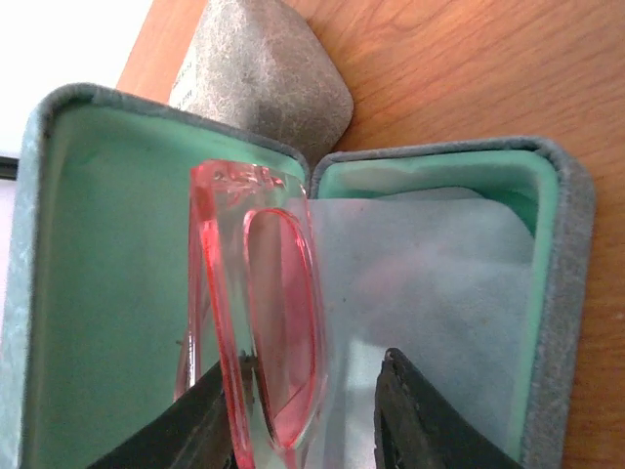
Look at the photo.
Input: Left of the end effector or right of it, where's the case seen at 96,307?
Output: left
